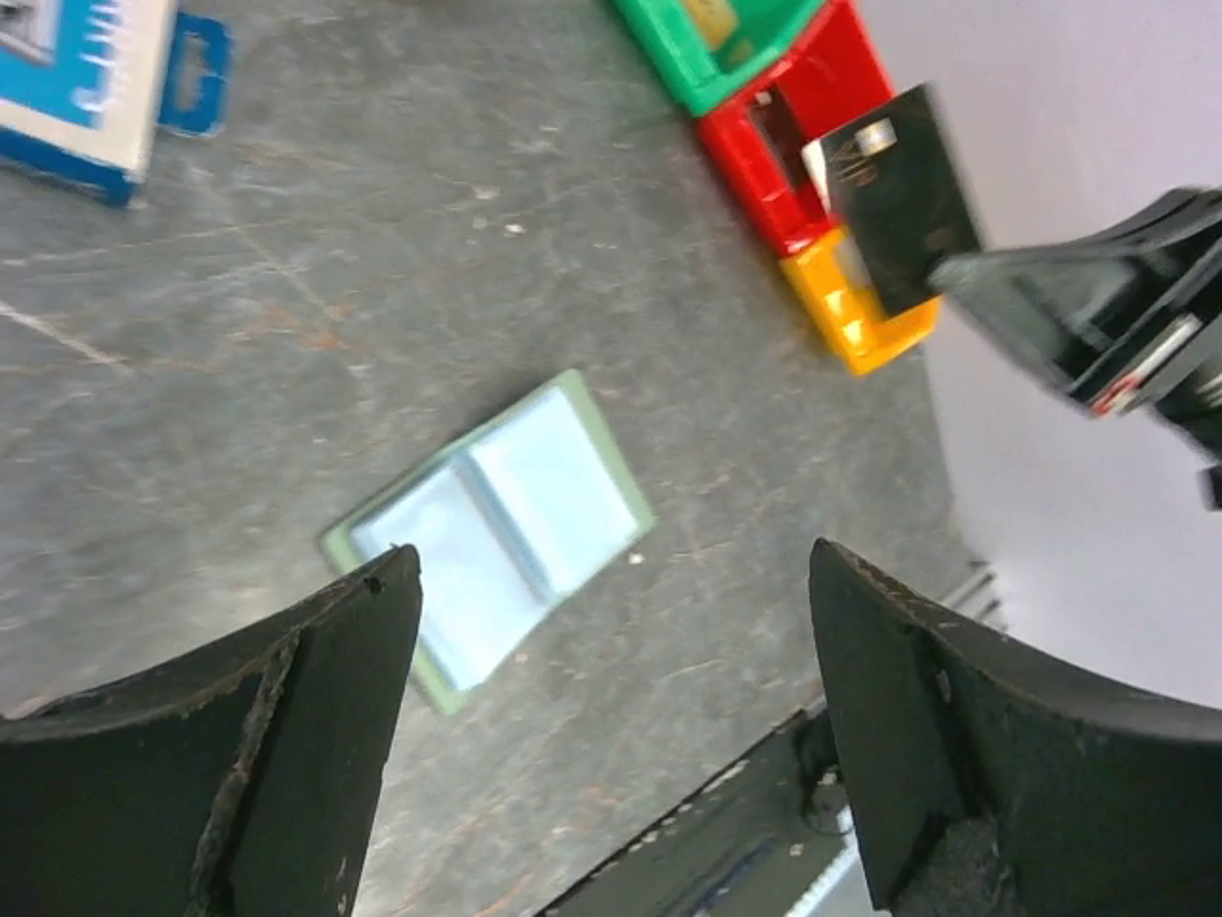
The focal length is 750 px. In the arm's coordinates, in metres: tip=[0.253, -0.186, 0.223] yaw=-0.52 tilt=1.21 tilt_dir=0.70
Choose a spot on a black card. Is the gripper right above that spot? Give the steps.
Black card: at (892, 190)
Going straight down, the gripper lands at: (263, 589)
Gap right in the image ≈ 0.179 m
Gap up in the image ≈ 0.167 m
Image right, in the arm's axes = (cos(yaw), sin(yaw)) = (cos(-0.52), sin(-0.52)) = (0.868, -0.497)
Image up, in the arm's axes = (-sin(yaw), cos(yaw)) = (0.497, 0.868)
Move = gap right · image right + gap up · image up = 0.179 · (0.868, -0.497) + 0.167 · (0.497, 0.868) = (0.238, 0.056) m
Target = tip + move = (0.253, -0.186) + (0.238, 0.056) = (0.491, -0.130) m
Distance to move = √(0.238² + 0.056²) = 0.244 m
Lined up (within 0.02 m)? 0.244 ≥ 0.02, so no
